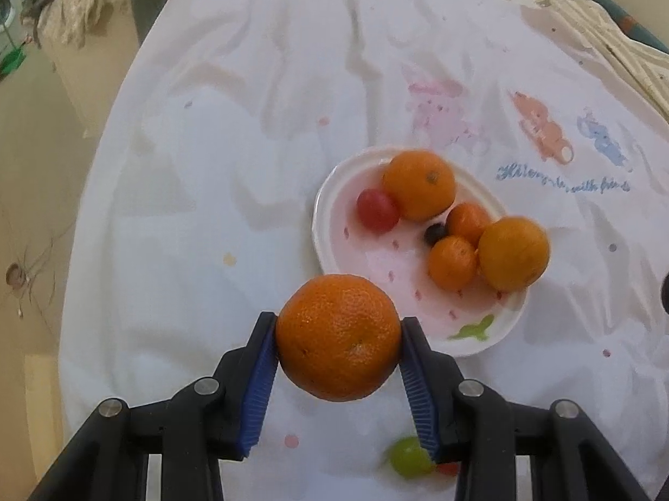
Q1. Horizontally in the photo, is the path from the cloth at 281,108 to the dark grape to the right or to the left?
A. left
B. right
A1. B.

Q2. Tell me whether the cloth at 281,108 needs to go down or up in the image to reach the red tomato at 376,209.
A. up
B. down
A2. B.

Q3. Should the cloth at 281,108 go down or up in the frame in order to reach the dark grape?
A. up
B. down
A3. B.

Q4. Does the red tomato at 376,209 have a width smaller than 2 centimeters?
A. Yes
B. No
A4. B.

